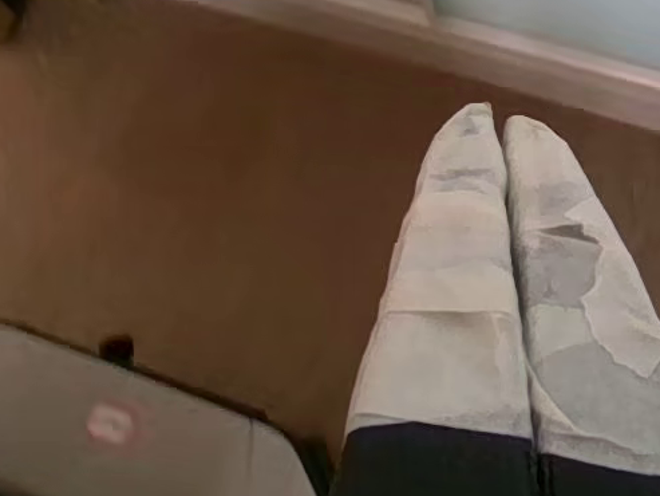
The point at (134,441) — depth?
58.8 cm
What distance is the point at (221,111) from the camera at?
95.1 cm
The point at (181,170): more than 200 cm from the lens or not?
no
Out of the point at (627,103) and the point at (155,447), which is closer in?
the point at (155,447)
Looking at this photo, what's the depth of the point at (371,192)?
87.8 cm
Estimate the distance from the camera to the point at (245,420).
57.9 cm
